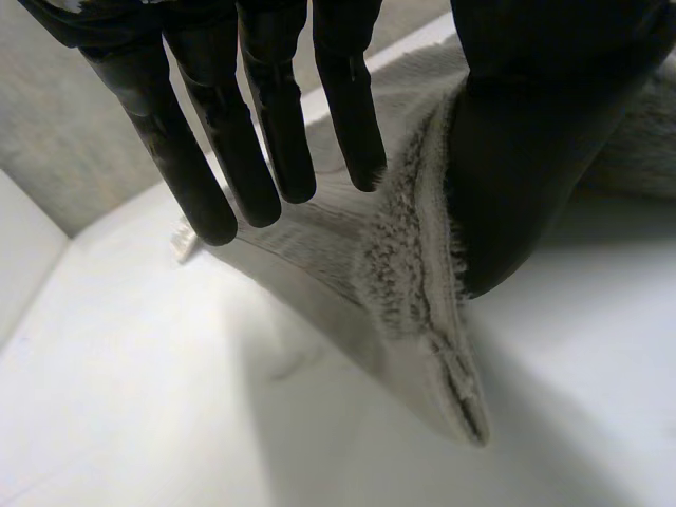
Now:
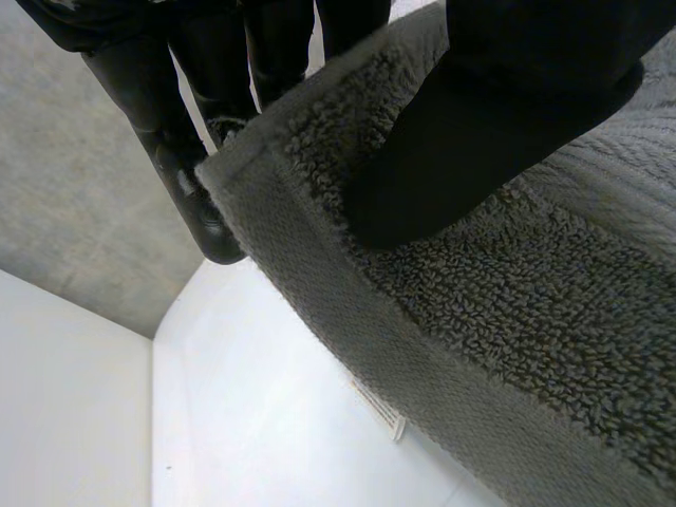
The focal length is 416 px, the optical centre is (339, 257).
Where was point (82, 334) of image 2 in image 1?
[4, 205]
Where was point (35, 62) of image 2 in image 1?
out of view
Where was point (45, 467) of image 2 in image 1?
out of view
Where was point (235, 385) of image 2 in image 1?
[111, 286]
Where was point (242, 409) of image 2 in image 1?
[105, 304]
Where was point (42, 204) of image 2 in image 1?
[15, 75]
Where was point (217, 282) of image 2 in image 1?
[147, 207]
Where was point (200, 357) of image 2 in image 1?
[99, 261]
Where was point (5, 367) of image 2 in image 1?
out of view
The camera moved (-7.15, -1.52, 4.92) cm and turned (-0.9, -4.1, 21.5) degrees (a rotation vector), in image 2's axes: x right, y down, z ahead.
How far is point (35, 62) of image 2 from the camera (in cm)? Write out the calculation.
Same point in image 1: out of view, so can't triangulate
Depth by eye: about 49.6 cm
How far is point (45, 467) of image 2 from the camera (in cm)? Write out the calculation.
Same point in image 1: out of view, so can't triangulate
Depth by eye: about 31.9 cm
